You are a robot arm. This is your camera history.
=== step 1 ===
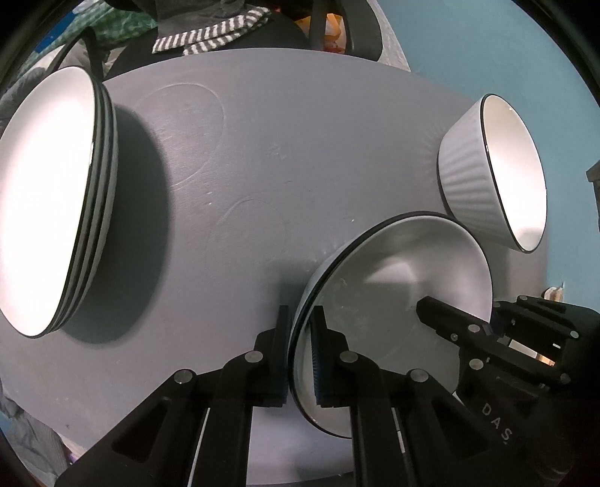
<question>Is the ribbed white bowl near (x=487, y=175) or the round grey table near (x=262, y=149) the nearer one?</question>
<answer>The ribbed white bowl.</answer>
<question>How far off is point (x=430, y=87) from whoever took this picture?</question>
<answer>139 millimeters.</answer>
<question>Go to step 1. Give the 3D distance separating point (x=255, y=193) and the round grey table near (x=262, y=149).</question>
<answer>27 millimeters.</answer>
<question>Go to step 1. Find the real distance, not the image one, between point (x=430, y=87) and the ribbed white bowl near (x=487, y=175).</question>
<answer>122 millimeters.</answer>
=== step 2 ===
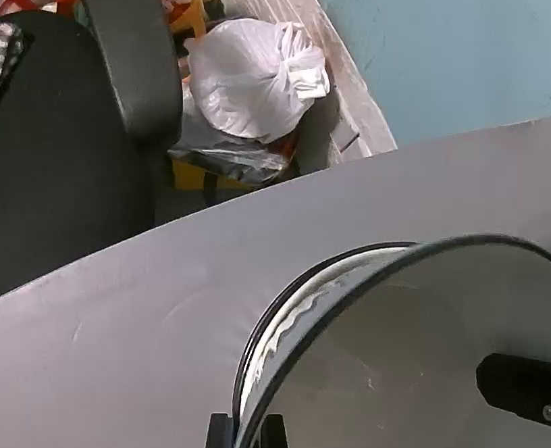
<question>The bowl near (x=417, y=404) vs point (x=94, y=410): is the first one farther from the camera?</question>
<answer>Nope.</answer>
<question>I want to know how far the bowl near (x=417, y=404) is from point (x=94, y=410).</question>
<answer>145 millimeters.</answer>
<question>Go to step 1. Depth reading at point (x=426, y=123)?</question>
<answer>140 millimeters.</answer>
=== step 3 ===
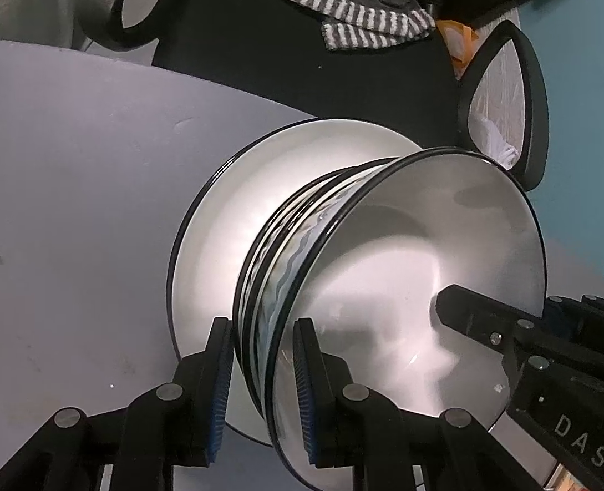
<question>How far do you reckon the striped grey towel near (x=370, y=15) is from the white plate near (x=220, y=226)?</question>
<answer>465 millimeters.</answer>
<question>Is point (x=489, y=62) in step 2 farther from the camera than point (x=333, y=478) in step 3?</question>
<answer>Yep.</answer>
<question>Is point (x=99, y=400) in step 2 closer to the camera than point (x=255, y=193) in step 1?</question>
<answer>Nope.</answer>
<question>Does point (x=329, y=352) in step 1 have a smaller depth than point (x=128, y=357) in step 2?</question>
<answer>Yep.</answer>
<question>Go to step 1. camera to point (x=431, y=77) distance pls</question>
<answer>140 millimeters.</answer>
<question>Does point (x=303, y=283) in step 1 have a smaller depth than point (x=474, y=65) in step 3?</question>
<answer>Yep.</answer>
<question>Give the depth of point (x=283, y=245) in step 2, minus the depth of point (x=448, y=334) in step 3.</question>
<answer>53 millimeters.</answer>
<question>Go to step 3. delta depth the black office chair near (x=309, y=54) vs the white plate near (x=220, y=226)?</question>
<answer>284 millimeters.</answer>
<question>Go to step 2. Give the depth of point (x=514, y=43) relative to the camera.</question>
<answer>274 millimeters.</answer>
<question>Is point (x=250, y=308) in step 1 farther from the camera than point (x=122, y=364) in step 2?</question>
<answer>Nope.</answer>
